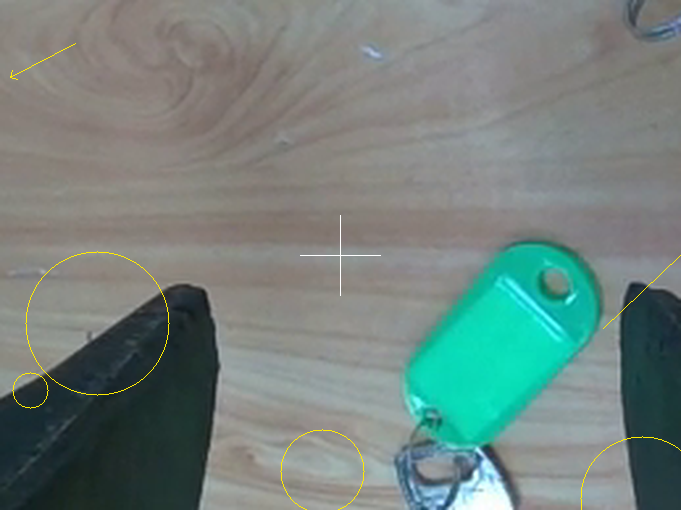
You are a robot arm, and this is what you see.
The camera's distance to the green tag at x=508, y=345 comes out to 20.4 cm.
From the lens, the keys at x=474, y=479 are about 22.2 cm away.
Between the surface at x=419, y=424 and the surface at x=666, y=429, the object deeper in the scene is the surface at x=419, y=424.
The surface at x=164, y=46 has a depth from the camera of 22.4 cm.
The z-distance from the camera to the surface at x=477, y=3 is 18.7 cm.
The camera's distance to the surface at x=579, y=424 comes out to 20.8 cm.
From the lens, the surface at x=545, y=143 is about 19.1 cm away.
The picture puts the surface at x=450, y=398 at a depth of 21.5 cm.
